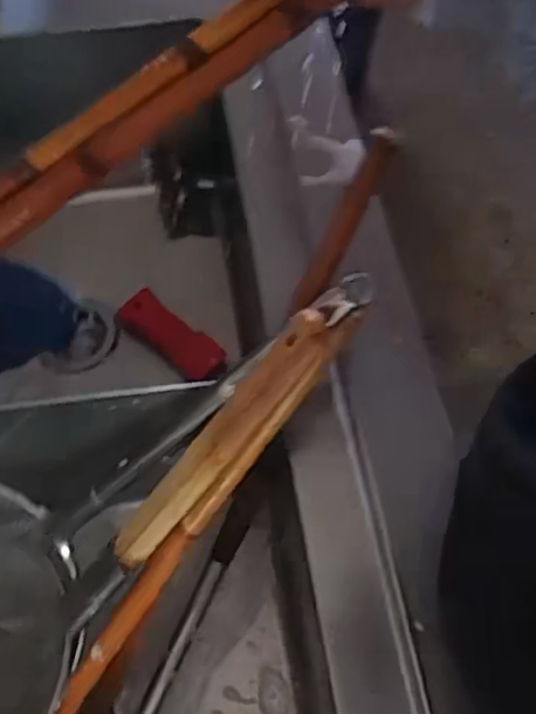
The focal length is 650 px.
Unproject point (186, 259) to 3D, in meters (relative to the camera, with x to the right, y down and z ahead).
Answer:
(-0.110, -0.134, 0.878)

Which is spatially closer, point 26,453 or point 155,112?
point 155,112

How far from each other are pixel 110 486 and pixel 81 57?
1.704 feet

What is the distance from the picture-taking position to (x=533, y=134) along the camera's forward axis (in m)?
1.61

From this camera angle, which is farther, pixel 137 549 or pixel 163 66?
pixel 137 549

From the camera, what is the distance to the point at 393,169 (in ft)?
5.18

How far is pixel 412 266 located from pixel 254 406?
4.296ft

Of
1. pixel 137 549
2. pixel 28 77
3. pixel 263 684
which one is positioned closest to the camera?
pixel 137 549

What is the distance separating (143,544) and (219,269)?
1.432 ft

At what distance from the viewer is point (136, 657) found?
71.8cm

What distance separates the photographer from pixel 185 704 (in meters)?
0.71

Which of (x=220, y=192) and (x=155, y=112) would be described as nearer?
(x=155, y=112)

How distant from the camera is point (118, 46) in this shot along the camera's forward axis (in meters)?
0.76

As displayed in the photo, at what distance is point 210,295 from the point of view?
0.87 meters

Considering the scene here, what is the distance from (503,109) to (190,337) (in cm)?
114.2

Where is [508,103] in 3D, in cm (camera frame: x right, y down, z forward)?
(58.8, -62.3, 157.4)

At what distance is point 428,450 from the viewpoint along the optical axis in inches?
26.08

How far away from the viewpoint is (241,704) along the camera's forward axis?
71.2 centimetres

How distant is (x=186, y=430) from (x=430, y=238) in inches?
50.59

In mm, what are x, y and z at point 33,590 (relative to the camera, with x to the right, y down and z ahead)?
(-252, 248, 716)

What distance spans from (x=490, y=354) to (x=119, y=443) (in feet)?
3.37

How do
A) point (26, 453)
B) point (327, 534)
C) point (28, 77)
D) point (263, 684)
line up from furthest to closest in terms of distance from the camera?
1. point (327, 534)
2. point (28, 77)
3. point (263, 684)
4. point (26, 453)

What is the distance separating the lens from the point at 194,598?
72.6 cm
